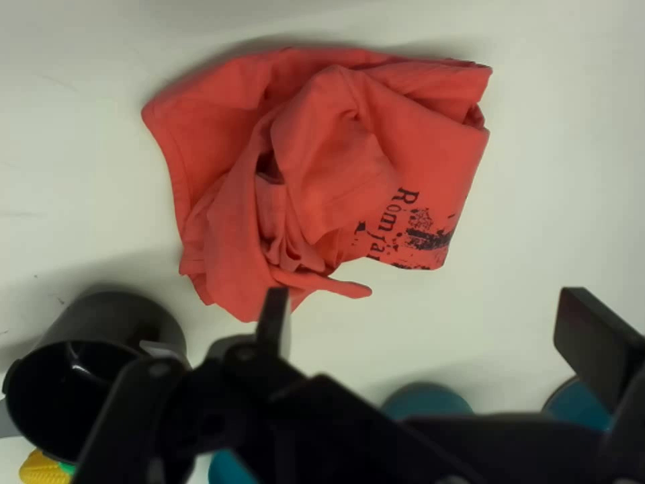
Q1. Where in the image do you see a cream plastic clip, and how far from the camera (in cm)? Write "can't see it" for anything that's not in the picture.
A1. can't see it

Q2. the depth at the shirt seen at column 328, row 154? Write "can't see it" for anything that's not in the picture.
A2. 32.3 centimetres

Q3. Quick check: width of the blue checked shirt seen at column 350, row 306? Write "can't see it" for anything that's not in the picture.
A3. can't see it

